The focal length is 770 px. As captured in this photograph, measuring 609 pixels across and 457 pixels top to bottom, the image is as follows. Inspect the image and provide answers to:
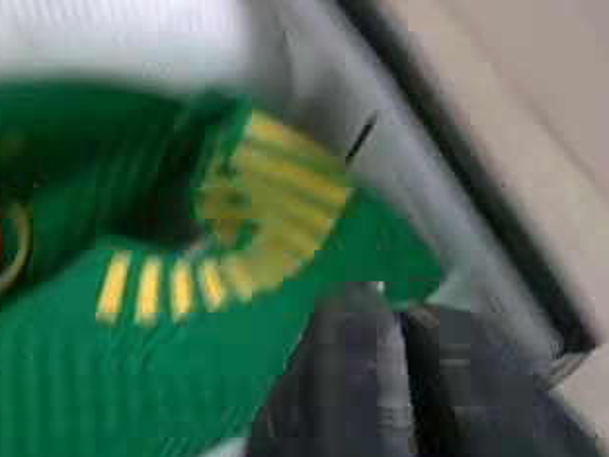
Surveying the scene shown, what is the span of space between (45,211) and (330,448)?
11.5 centimetres

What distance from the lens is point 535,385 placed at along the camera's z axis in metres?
0.076

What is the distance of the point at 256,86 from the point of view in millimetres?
155

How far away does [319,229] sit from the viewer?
136 mm

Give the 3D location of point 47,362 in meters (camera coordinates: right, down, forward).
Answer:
(-0.042, 0.022, 0.126)

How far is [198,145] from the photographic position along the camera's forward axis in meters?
0.158

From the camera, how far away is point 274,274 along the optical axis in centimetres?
14.7

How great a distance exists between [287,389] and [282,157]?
0.077m

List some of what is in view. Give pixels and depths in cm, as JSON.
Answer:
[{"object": "shoes", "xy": [14, 401], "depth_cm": 11.8}]

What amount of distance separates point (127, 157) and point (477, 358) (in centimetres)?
10.6

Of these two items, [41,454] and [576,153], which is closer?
[41,454]

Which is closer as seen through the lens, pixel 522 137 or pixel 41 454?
pixel 41 454

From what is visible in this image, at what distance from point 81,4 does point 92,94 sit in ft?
0.052

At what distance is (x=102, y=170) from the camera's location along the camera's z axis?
165 millimetres

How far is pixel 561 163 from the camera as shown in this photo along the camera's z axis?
0.168 metres

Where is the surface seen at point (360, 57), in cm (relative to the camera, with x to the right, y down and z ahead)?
(1.1, -3.2, 14.8)

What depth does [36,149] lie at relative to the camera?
6.18 inches
